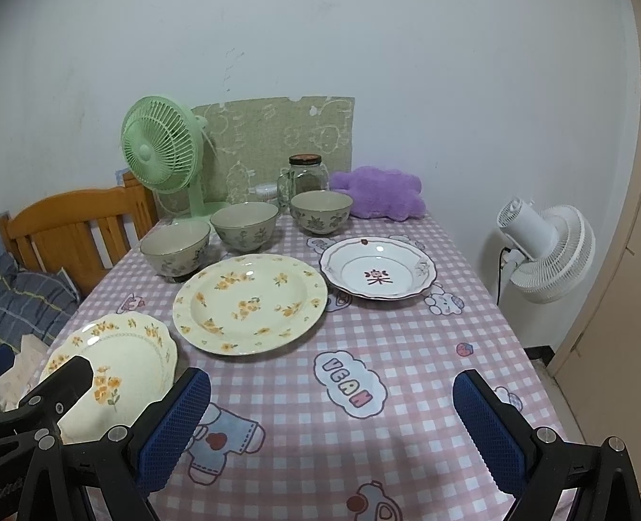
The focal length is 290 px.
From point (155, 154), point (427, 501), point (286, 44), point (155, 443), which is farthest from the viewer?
point (286, 44)

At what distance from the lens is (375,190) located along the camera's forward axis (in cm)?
64.8

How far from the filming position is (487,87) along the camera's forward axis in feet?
1.909

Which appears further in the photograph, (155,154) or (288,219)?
(288,219)

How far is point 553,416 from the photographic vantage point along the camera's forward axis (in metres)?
0.218

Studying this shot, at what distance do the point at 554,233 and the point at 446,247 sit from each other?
339mm

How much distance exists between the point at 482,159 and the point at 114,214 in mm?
1080

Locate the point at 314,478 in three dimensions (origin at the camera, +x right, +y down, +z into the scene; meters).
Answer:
(-0.007, 0.185, 0.200)

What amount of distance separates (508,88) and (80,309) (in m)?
1.103

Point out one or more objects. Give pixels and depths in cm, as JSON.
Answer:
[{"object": "round cream floral plate", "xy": [249, 308], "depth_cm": 39.6}, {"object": "pink checked tablecloth", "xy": [428, 341], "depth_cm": 34.1}, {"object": "white floor fan", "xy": [547, 255], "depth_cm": 57.5}, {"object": "red character", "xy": [378, 275], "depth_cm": 46.3}]

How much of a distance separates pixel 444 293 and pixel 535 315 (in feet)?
2.978

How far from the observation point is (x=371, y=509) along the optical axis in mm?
171

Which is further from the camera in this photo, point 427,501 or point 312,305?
point 312,305

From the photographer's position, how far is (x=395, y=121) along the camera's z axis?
2.148 ft

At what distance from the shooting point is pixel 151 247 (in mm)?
450

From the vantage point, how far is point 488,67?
552 mm

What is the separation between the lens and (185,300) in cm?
36.5

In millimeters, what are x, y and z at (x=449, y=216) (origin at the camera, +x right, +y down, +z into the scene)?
(365, -132, 775)
